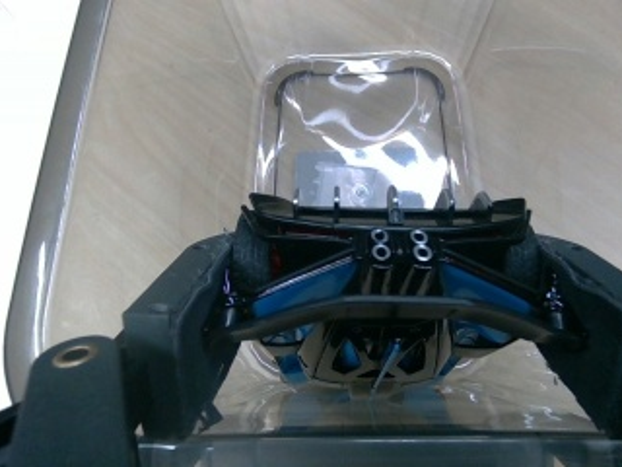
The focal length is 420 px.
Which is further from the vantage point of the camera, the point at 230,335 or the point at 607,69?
the point at 607,69

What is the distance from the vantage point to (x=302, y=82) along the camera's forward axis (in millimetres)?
274

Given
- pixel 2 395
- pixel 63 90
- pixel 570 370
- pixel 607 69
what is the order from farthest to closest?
pixel 63 90 → pixel 607 69 → pixel 2 395 → pixel 570 370

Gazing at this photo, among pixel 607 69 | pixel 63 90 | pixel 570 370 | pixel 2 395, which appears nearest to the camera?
pixel 570 370

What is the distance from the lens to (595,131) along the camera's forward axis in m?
0.24

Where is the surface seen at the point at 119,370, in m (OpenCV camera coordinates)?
(-0.027, 0.019, 0.061)

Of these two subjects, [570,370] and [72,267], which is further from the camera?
[72,267]

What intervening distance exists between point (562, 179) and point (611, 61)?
9.5 cm

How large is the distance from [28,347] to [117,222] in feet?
0.26

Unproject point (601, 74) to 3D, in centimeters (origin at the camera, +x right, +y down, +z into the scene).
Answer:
(18.2, -10.0, 24.9)

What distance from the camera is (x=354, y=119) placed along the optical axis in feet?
0.86

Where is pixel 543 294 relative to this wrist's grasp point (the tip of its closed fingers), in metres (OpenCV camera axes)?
(0.030, 0.006, -0.028)

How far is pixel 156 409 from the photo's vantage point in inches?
2.77

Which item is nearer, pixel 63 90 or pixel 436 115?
pixel 436 115

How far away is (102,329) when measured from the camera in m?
0.23

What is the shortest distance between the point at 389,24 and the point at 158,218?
0.19 m

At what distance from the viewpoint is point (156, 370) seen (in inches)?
2.70

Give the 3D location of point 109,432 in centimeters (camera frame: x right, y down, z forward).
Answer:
(-2.3, 2.3, 5.1)

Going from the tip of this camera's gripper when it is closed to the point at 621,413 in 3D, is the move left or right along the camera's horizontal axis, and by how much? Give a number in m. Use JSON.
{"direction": "right", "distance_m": 0.033}

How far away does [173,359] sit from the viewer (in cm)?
6.8

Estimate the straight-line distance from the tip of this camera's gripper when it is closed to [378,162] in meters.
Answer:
0.15

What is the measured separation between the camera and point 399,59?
10.62 inches

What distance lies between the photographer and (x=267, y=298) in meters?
0.09

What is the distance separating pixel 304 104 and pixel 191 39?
94 millimetres

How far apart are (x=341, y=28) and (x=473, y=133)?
11.4 cm

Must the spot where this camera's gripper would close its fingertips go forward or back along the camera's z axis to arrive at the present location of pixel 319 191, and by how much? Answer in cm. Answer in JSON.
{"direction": "forward", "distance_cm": 13.5}

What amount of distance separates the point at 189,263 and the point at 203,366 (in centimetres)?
2.0
